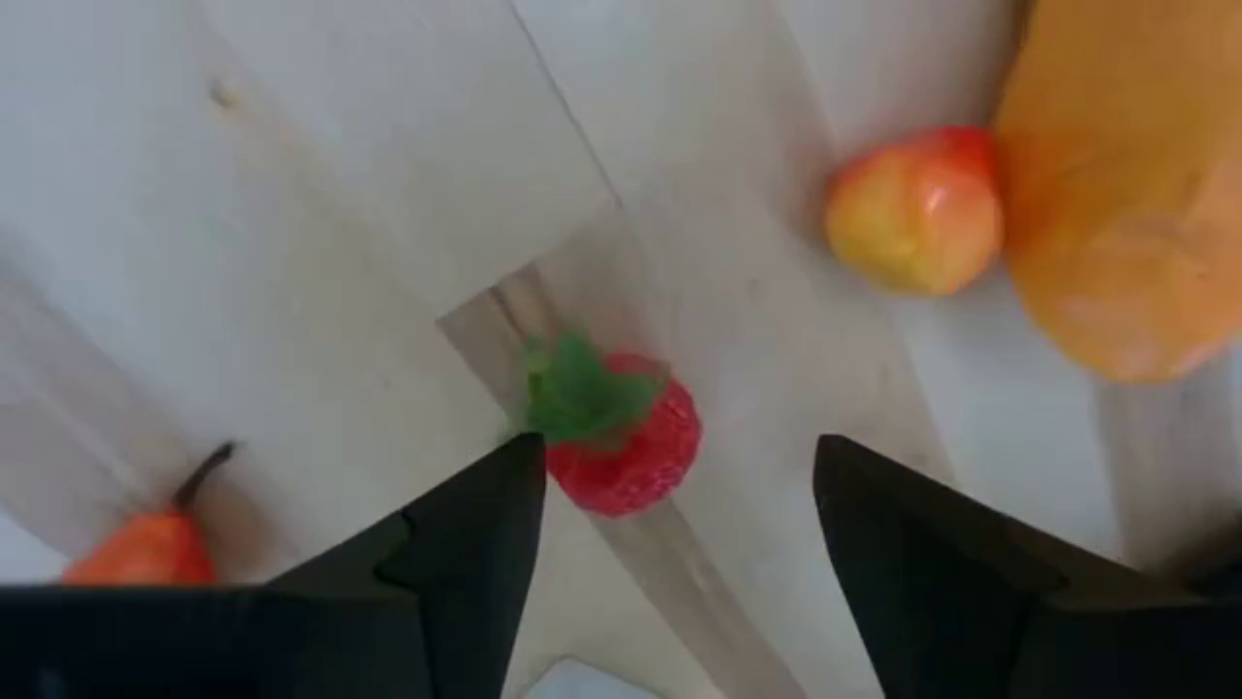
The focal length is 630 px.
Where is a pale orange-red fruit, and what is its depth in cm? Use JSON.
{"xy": [913, 216], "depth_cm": 11.0}
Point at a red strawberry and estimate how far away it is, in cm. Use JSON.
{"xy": [614, 416], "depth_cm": 11.5}
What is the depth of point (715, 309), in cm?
13.5
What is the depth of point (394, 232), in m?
0.115
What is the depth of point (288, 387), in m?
0.122
